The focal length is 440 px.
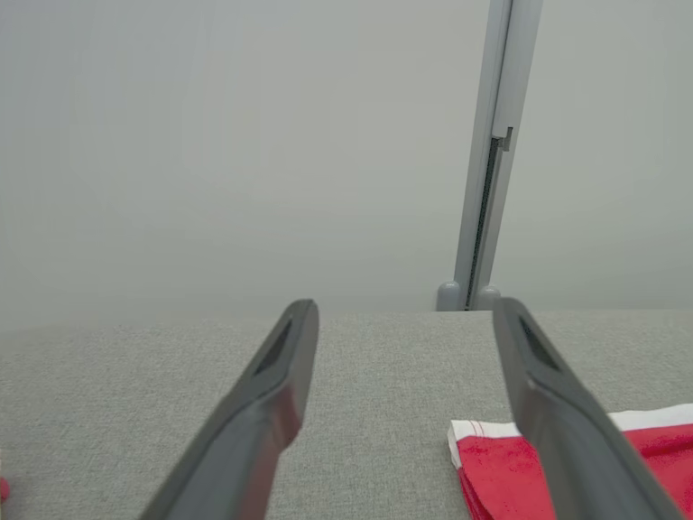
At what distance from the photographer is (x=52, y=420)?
30.9 cm

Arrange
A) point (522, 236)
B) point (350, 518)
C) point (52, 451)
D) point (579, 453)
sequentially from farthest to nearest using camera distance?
point (522, 236) → point (52, 451) → point (350, 518) → point (579, 453)

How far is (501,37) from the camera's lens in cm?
59.6

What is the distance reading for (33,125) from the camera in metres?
0.655

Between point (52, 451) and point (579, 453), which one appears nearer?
point (579, 453)

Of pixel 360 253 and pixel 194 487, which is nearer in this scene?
pixel 194 487

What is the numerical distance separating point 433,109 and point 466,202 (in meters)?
0.154

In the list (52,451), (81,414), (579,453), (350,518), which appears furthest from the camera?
(81,414)

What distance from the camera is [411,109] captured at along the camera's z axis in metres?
0.641

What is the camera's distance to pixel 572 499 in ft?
0.190

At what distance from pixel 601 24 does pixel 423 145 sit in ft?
0.962

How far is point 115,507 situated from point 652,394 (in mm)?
359

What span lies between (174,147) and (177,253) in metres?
0.164

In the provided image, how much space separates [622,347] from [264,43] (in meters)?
0.560

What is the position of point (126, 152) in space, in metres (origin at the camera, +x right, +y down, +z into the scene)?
(-0.302, -0.149, 0.670)

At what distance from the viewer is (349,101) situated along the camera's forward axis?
637 millimetres

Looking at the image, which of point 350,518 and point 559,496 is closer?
point 559,496

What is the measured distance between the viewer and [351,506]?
9.19 inches

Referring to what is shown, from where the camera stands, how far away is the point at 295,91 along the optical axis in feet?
2.080

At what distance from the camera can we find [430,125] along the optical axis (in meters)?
0.649

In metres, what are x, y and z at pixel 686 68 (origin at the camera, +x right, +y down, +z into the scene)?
(0.494, -0.285, 0.583)

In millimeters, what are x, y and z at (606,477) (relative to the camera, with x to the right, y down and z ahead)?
(36, 31, 56)

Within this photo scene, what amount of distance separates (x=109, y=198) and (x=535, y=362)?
73.3cm
